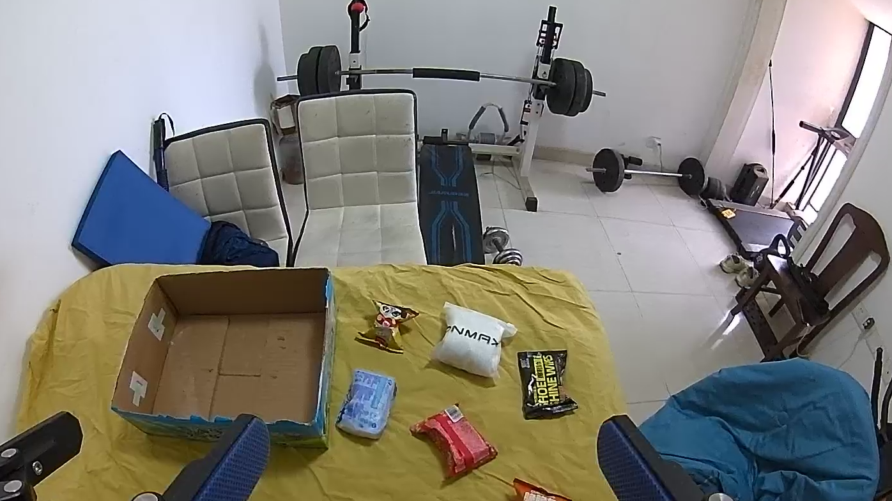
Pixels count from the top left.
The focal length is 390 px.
Operator: If the robot picked up the pale blue tissue pack located at column 367, row 403, would it need to carry it left or right to reach the black snack bag located at column 545, row 383?
Robot: right
Operator: If the robot picked up the empty open cardboard box located at column 231, row 357, would it need to carry it left or right to reach the white pouch?
Robot: right
Operator: The cartoon snack bag located at column 388, row 323 needs to end up where the red pack located at column 454, row 440 is; how far left/right, up/down and forward/back should it go by the camera's axes? A rough figure will do.
Robot: 0.10 metres right, 0.15 metres down, 0.10 metres back
Operator: To reach the red pack located at column 454, row 440, which vertical direction in the picture must the white pouch travel?
Robot: down
Operator: The empty open cardboard box located at column 231, row 357 won't move. To reach it, does the red pack located at column 454, row 440 go up or down in the image?
Robot: up
Operator: Assess: is the pale blue tissue pack located at column 367, row 403 too wide for a finger spread of 0.14 metres? Reply YES or NO.
Robot: NO
